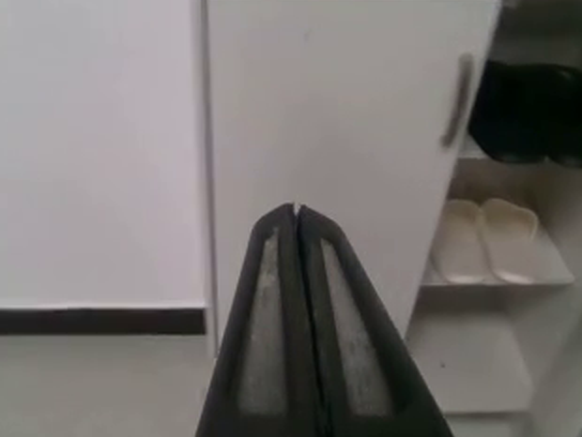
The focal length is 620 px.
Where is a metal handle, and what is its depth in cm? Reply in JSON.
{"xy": [466, 59], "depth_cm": 59.1}
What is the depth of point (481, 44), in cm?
58.0
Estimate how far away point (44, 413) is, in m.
1.186
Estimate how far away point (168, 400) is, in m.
1.210
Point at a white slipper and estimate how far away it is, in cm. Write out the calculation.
Location: (507, 220)
Edges: (483, 241), (534, 241)
Span in the image = 534 − 483 = 51 px
True span ≈ 8.3 cm
Depth = focal length × true span ÷ span in the image = 620 × 8.3 ÷ 51 = 100.9 cm
